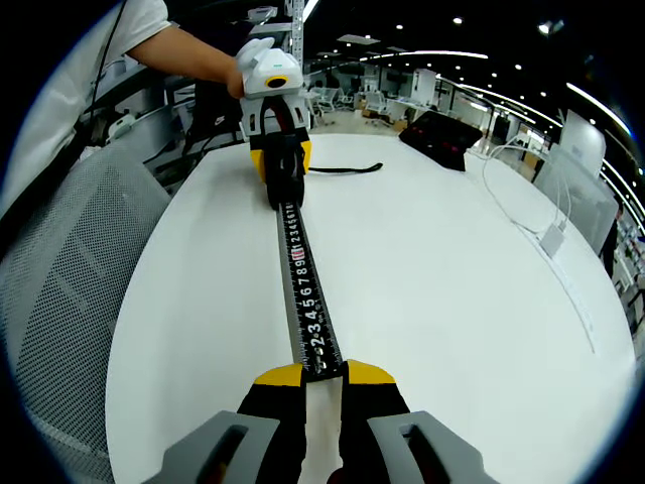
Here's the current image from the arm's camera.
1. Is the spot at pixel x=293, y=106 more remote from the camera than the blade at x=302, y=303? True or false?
True.
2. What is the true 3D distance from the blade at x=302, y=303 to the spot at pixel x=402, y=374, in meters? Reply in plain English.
distance from the blade at x=302, y=303 to the spot at pixel x=402, y=374 is roughly 0.087 meters
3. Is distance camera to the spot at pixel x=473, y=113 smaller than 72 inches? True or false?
False.
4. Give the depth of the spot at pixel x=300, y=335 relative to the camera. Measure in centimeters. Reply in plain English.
Relative to the camera, the spot at pixel x=300, y=335 sits at a depth of 13.0 centimeters.
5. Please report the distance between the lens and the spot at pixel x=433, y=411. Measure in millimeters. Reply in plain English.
Looking through the camera, the spot at pixel x=433, y=411 is about 101 millimeters away.
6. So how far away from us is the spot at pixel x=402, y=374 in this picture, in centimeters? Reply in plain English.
Relative to the camera, the spot at pixel x=402, y=374 sits at a depth of 12.3 centimeters.
